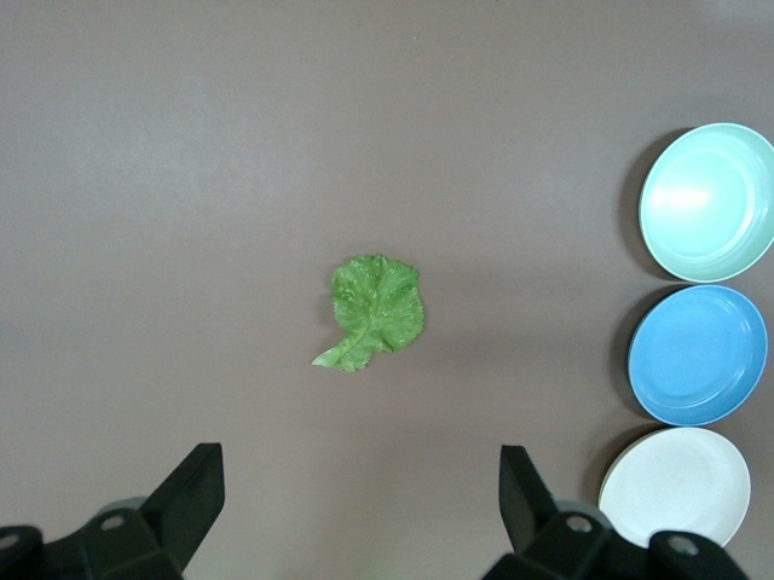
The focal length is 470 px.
Please report the distance between the fingertips and the crinkled green lettuce at (377, 305).
Options: 0.824 m | 0.423 m | 0.217 m | 0.111 m
0.423 m
